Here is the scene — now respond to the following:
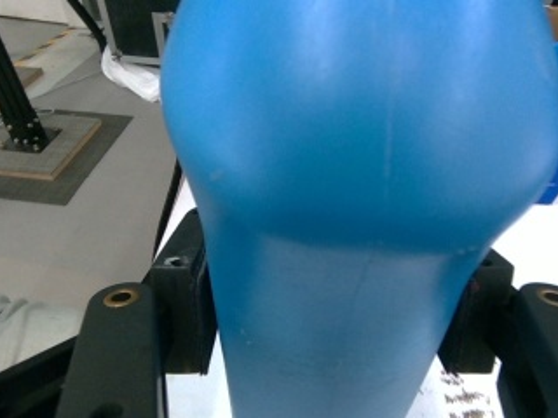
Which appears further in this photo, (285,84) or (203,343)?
(203,343)

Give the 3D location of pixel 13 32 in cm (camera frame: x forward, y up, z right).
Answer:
(245.3, 115.7, -173.7)

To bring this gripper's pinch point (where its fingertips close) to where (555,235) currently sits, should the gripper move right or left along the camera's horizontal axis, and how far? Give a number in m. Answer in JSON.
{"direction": "right", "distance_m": 0.256}

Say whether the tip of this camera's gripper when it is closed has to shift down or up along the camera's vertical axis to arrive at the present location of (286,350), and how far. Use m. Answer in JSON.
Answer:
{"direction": "down", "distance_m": 0.019}

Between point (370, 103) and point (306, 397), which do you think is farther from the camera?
point (306, 397)

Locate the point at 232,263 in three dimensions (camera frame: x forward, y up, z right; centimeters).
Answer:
(5.9, -0.9, -0.7)

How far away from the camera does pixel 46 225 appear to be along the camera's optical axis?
4.041ft

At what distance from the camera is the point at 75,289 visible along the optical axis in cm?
106.5

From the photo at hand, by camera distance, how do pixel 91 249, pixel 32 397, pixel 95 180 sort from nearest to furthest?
pixel 32 397, pixel 91 249, pixel 95 180

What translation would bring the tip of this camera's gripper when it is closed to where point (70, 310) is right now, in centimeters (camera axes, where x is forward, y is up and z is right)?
(32.8, -11.3, -25.2)

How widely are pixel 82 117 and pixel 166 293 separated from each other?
1.84 m

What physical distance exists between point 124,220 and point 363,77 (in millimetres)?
1330

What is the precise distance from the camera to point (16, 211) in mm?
1269

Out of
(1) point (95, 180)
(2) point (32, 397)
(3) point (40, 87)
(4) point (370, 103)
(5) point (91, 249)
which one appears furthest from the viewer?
(3) point (40, 87)

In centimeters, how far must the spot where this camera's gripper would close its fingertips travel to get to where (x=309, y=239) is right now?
6.4

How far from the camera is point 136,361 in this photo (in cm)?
5.4

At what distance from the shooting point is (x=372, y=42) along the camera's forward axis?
1.57 inches

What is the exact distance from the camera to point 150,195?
53.18 inches

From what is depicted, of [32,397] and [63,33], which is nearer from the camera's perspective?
[32,397]

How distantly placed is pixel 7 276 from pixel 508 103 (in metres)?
1.34

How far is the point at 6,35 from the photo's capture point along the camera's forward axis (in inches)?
94.34

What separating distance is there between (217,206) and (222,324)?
0.03m

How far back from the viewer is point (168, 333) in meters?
0.07

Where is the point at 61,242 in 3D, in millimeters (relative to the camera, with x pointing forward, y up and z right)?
(1180, -107, -679)

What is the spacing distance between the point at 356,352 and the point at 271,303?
19 mm

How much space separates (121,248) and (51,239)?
0.23m

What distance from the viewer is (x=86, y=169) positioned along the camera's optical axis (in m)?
1.44
